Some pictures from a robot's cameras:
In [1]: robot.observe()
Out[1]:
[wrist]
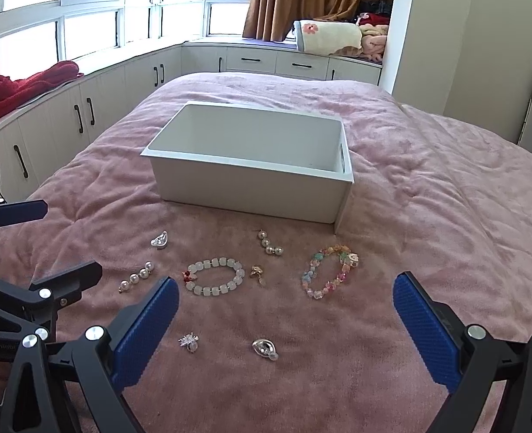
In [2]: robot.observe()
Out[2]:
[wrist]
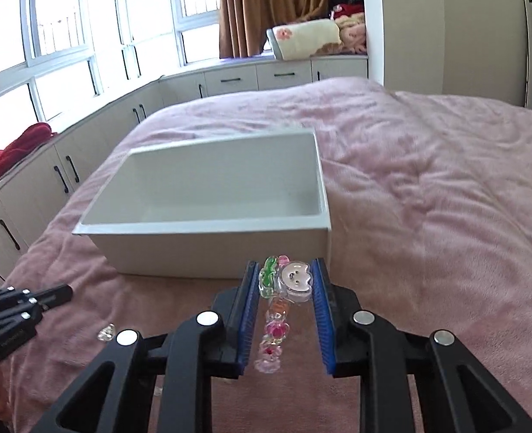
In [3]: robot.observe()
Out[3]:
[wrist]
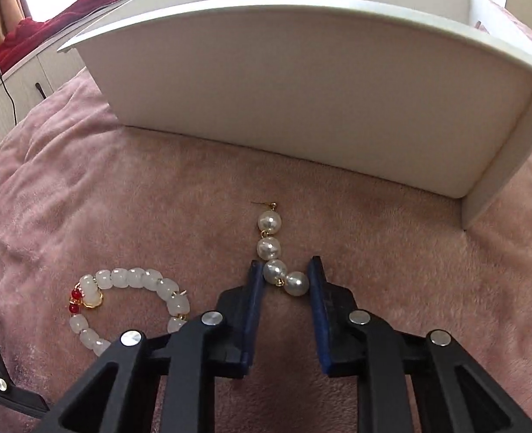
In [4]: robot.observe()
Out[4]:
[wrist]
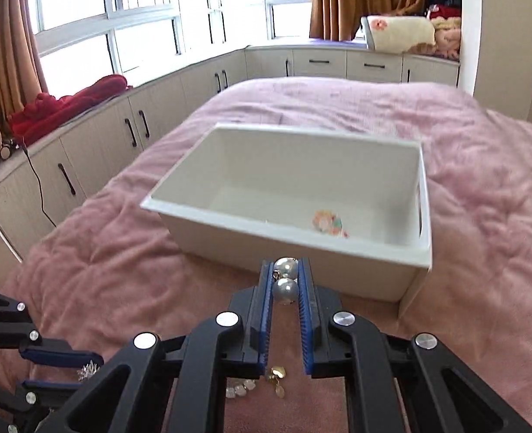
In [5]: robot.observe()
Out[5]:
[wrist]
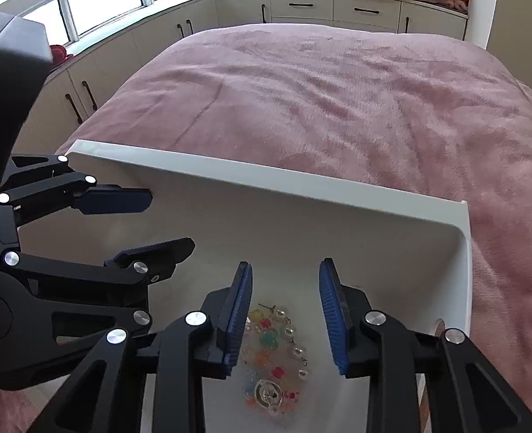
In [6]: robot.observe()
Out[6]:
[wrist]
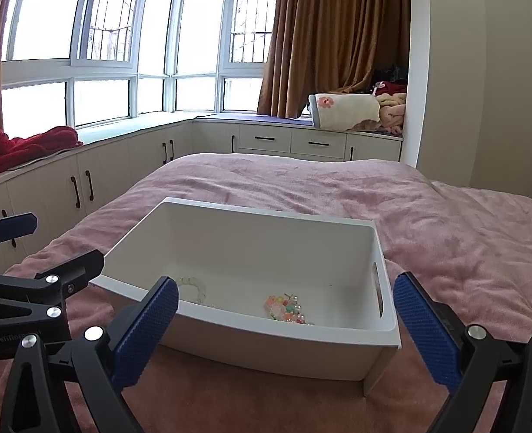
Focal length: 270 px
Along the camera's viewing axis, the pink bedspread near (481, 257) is 311 mm out.
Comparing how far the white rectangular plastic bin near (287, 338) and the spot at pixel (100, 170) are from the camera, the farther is the spot at pixel (100, 170).
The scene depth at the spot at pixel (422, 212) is 457 mm.
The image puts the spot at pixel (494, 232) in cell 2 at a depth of 219 mm.
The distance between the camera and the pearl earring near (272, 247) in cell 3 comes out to 120 mm.
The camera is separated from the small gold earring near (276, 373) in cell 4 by 216 mm.
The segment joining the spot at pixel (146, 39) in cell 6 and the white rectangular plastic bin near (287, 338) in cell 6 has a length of 2547 mm.
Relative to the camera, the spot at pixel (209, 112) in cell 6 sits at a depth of 2313 mm.
